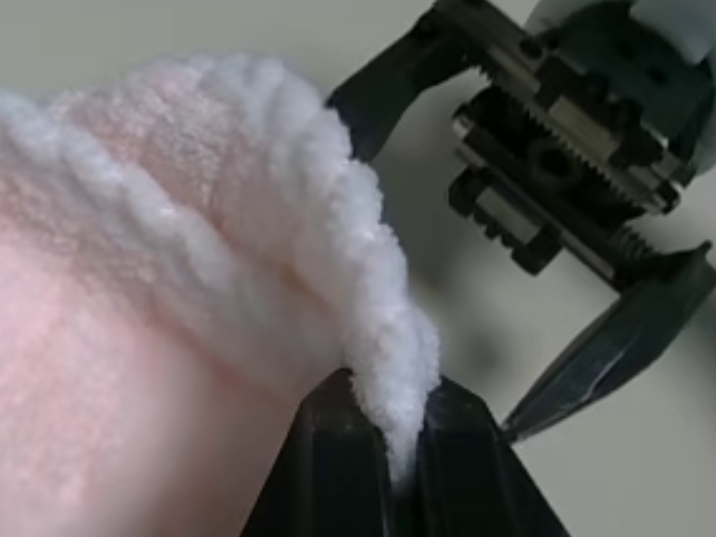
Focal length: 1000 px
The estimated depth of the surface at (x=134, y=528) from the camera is 130 mm.
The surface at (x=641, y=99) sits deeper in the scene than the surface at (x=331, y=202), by 119 mm.
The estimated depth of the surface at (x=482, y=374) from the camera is 310 mm.
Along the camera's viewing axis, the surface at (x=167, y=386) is 137 mm out.
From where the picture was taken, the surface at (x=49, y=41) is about 314 mm away.
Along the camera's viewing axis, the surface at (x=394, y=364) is 105 mm out.
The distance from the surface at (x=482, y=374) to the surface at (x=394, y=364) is 209 mm.
